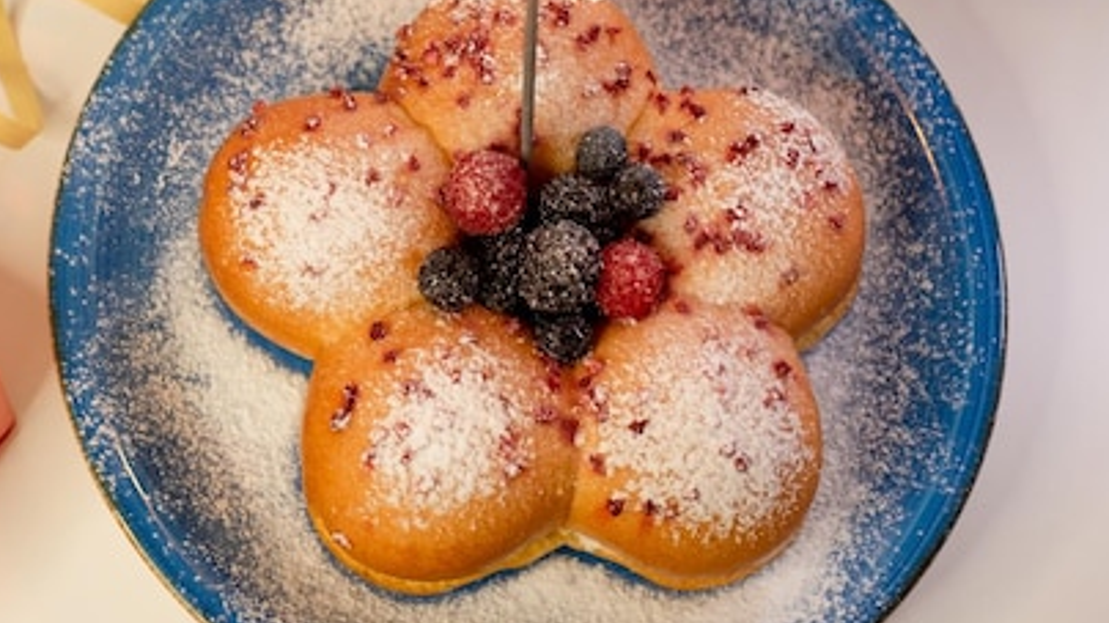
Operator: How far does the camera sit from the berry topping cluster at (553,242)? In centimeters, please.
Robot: around 70.8 centimeters
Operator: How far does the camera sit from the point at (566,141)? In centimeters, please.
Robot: around 74.5 centimeters
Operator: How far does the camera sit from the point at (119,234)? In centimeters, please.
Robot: around 76.4 centimeters
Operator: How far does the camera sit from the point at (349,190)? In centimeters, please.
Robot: around 73.4 centimeters
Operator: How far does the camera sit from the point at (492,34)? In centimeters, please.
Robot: around 74.8 centimeters
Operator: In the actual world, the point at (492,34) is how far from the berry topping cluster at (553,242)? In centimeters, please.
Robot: around 7.0 centimeters
